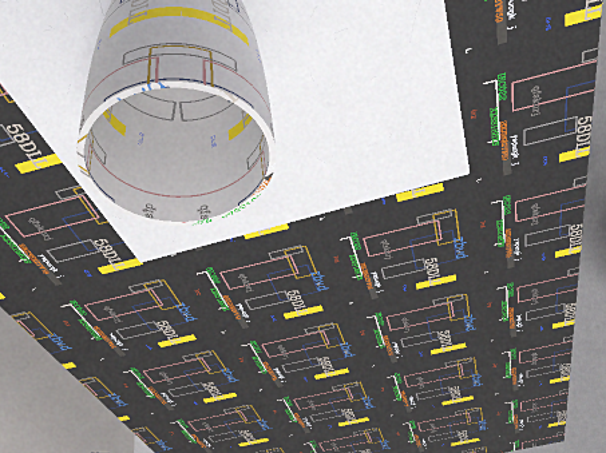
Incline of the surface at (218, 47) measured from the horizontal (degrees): 89
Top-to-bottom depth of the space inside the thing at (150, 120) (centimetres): 15
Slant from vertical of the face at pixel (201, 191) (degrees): 1
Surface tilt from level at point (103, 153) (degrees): 89
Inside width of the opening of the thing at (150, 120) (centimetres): 12
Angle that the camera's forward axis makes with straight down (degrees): 49
